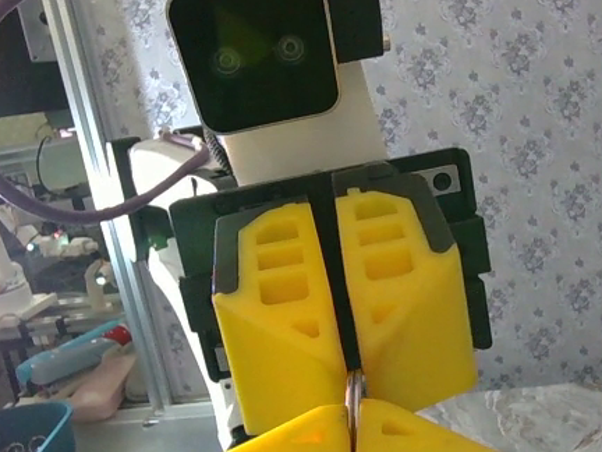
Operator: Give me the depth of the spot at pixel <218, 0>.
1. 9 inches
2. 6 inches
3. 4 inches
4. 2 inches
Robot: 2
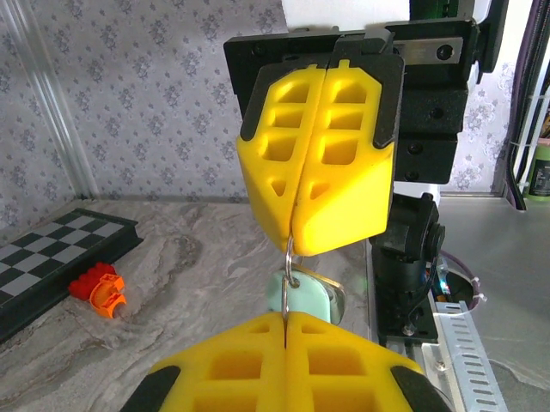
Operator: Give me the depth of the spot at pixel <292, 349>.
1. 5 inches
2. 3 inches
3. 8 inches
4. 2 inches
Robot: 2
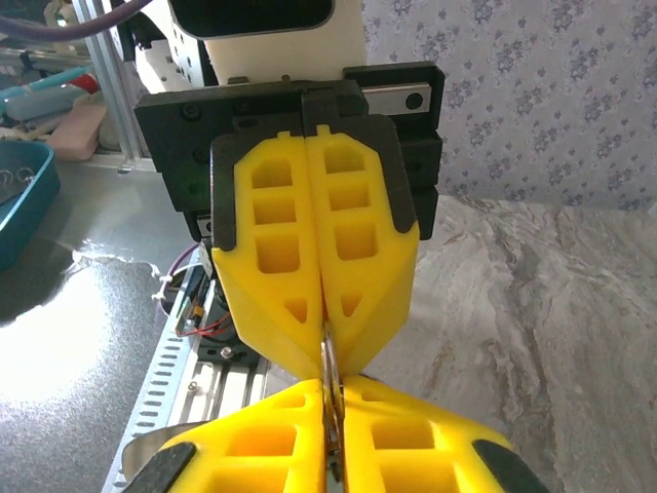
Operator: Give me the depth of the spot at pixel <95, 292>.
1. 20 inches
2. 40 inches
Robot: 1
